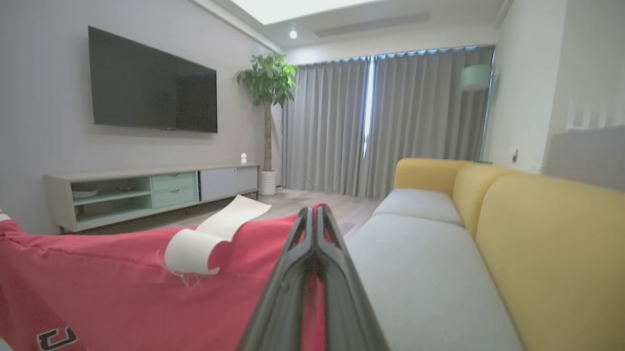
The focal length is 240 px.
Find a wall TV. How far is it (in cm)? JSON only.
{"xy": [151, 83], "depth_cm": 207.7}
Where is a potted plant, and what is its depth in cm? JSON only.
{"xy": [268, 83], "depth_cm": 315.2}
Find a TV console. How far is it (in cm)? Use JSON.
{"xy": [146, 192], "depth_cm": 195.3}
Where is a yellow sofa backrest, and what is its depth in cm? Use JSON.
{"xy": [552, 248], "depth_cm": 52.6}
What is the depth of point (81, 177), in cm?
158.6
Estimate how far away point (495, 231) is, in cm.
95.8
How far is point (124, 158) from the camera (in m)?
2.053
